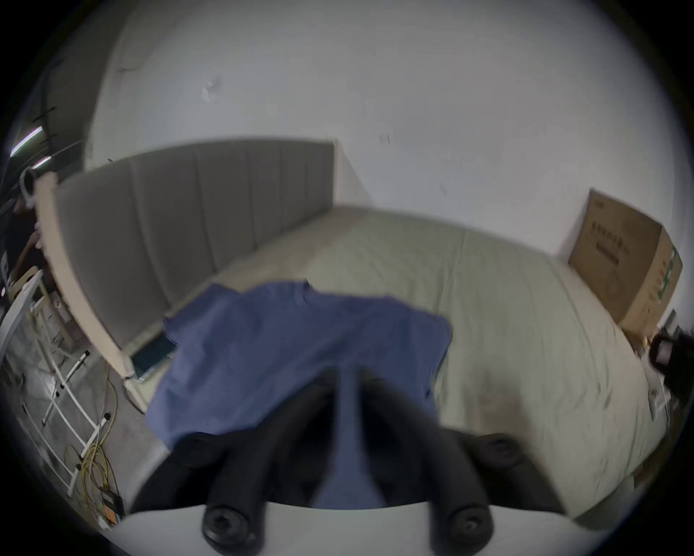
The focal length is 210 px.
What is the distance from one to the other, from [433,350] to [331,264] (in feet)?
1.041

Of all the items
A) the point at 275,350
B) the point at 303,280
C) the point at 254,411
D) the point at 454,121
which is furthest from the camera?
the point at 454,121

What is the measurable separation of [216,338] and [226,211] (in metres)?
0.345

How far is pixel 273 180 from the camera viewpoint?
588 mm

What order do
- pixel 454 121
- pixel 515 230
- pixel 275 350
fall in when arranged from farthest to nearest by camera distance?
pixel 515 230, pixel 454 121, pixel 275 350

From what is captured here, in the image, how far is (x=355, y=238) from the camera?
2.177 ft

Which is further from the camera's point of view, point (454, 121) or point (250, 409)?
point (454, 121)

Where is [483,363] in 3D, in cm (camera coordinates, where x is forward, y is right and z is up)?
(27.7, 22.9, -14.2)

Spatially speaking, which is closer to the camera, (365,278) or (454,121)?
(365,278)

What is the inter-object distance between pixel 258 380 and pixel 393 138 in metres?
1.104

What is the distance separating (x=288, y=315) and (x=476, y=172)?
3.413 feet

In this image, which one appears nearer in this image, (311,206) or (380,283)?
(380,283)

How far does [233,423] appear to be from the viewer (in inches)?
7.16

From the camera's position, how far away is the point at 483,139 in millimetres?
689

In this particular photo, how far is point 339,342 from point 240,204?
456 mm

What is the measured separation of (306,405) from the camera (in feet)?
0.230

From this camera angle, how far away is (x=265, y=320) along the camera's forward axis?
1.098 ft

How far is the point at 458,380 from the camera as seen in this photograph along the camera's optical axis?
257 mm

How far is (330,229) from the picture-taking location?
73.0 centimetres

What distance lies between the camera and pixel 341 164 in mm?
1024

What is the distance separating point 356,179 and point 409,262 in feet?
2.358

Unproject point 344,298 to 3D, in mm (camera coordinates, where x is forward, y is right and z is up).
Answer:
(405, -5, -38)

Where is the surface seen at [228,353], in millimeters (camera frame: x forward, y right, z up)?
(265, -181, -112)
